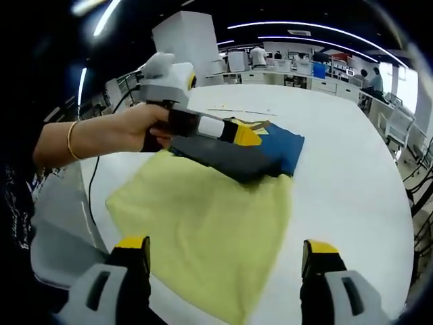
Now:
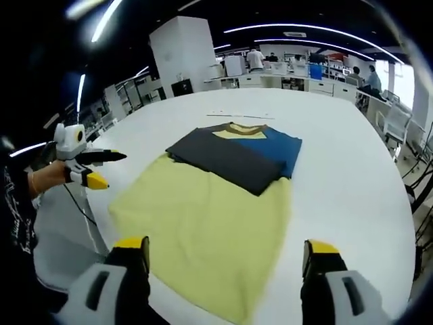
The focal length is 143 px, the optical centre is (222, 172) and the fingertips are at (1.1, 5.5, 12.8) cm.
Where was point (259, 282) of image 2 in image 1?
[257, 282]
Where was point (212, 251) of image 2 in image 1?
[210, 249]
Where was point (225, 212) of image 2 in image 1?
[224, 209]
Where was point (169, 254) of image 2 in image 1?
[167, 252]
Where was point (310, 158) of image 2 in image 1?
[313, 156]
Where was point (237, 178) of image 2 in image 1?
[237, 174]
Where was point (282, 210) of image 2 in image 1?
[282, 208]
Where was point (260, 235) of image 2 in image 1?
[258, 233]
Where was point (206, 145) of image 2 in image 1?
[207, 139]
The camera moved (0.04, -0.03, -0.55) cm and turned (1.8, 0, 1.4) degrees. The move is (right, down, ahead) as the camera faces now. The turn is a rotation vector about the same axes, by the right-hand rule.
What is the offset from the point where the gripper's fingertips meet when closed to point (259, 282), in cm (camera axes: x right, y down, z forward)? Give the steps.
Match in image 1: (257, 282)
Lens distortion: too large to triangulate
Estimated depth: about 13.0 cm
Right of the camera: about 4.4 cm
Down from the camera: about 13.2 cm
From the fingertips = (right, down, depth) - fingertips = (4.4, 13.2, 13.0) - (1.1, 5.5, 12.8) = (3.3, 7.7, 0.2) cm
Would closing now pinch that exact spot? no
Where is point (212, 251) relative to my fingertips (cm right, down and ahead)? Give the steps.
Match in image 1: (210, 249)
Lens distortion: too large to triangulate
Estimated depth: about 17.3 cm
Right of the camera: about -1.4 cm
Down from the camera: about 10.7 cm
From the fingertips = (right, down, depth) - fingertips = (-1.4, 10.7, 17.3) - (1.1, 5.5, 12.8) = (-2.5, 5.2, 4.5) cm
Would closing now pinch that exact spot? no
